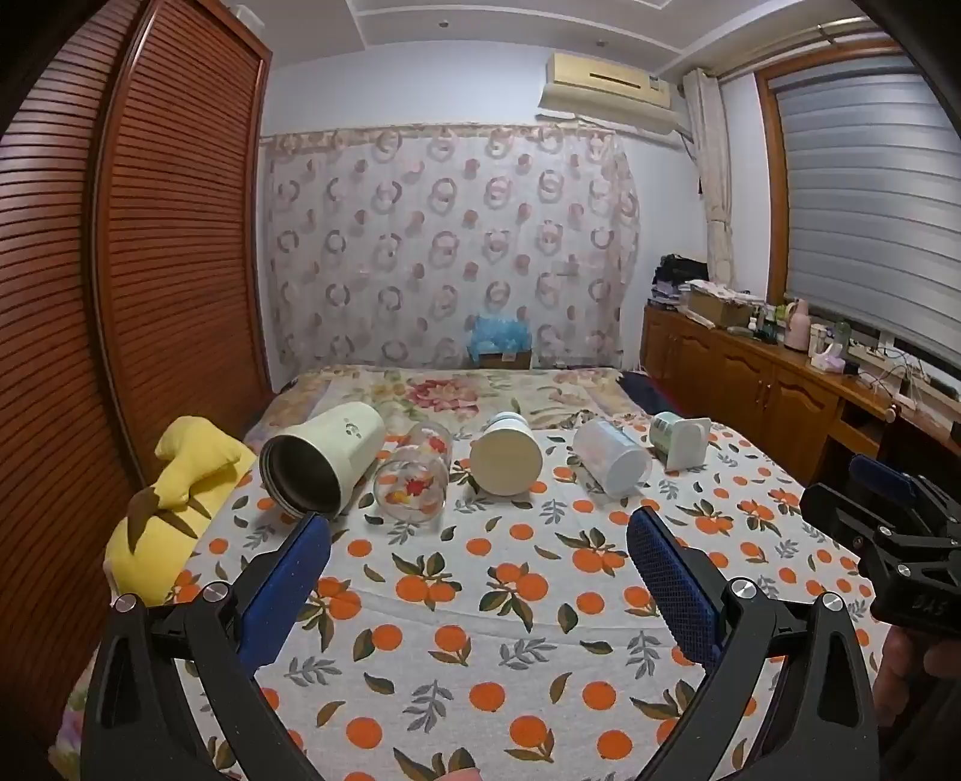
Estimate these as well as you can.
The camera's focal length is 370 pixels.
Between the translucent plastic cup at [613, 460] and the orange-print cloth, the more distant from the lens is the translucent plastic cup.
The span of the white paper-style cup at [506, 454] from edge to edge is 0.071 metres.
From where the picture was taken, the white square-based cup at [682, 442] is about 0.389 metres away.
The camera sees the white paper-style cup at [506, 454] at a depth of 0.349 metres.
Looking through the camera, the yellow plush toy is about 0.418 metres away.
